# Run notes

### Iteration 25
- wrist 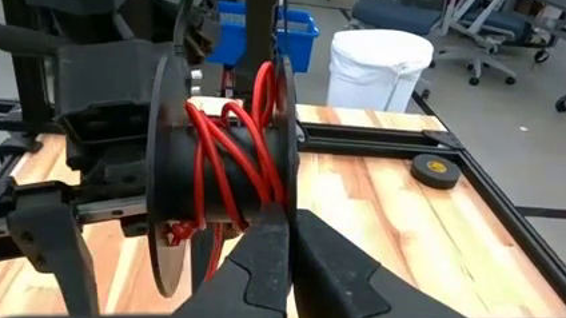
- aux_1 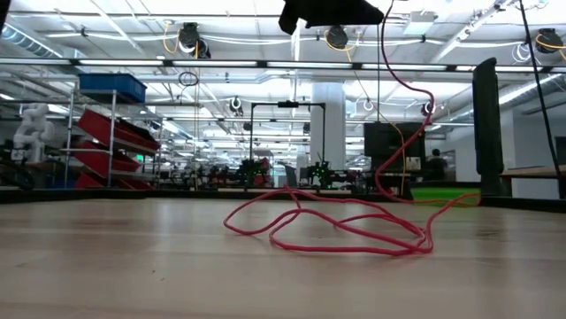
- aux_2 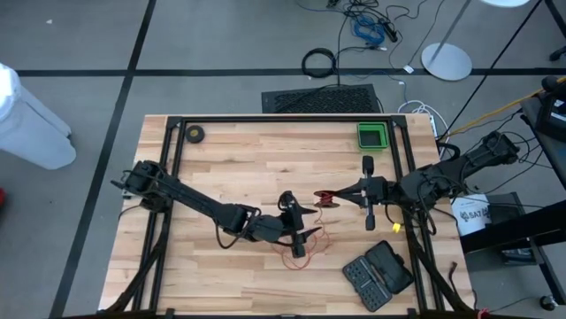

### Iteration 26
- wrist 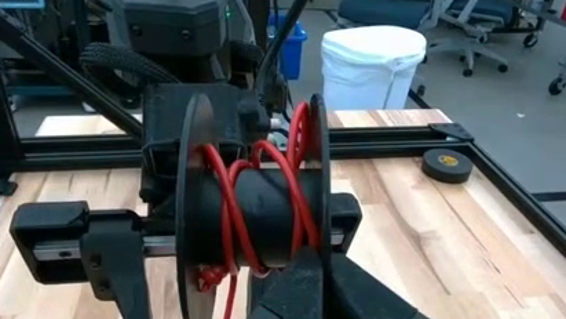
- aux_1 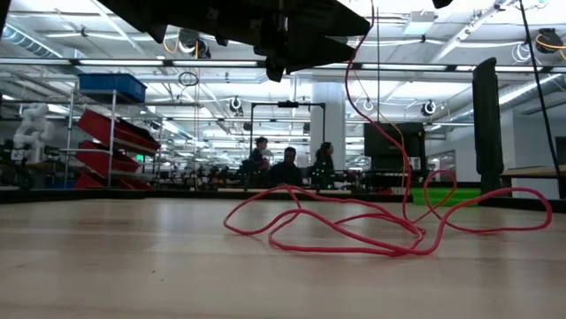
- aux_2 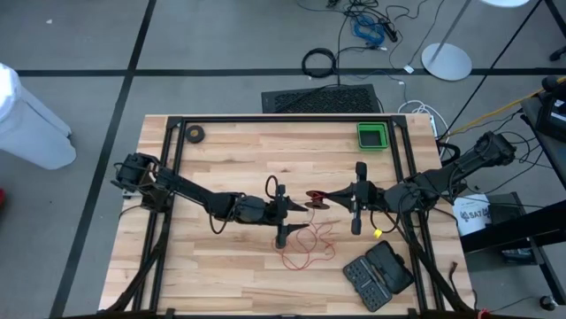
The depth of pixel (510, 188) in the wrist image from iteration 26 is 0.67 metres.
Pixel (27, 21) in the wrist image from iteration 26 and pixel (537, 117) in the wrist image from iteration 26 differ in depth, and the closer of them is pixel (27, 21) in the wrist image from iteration 26.
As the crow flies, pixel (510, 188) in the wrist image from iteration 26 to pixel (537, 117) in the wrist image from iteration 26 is 2.53 metres.
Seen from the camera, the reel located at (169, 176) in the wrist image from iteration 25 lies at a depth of 0.12 metres.
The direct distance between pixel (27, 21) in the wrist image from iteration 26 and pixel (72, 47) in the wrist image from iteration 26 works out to 0.25 metres.
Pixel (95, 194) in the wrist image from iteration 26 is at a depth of 0.61 metres.
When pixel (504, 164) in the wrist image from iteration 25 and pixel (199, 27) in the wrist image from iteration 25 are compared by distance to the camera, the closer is pixel (199, 27) in the wrist image from iteration 25.
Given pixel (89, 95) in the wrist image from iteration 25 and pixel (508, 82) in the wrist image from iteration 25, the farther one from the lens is pixel (508, 82) in the wrist image from iteration 25.
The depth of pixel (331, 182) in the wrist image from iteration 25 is 0.69 metres.
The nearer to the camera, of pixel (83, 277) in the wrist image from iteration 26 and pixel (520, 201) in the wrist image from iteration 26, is pixel (83, 277) in the wrist image from iteration 26.
